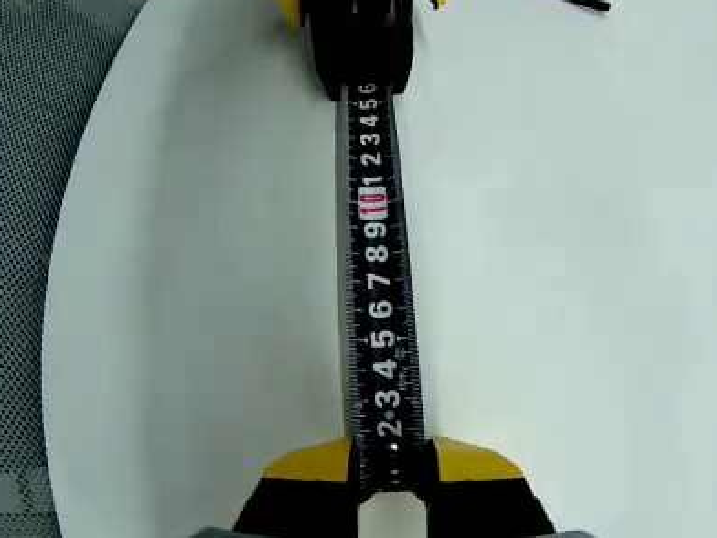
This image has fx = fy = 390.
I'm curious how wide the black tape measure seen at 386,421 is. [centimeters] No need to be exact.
2 centimeters.
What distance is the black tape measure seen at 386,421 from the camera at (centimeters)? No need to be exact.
12 centimeters.
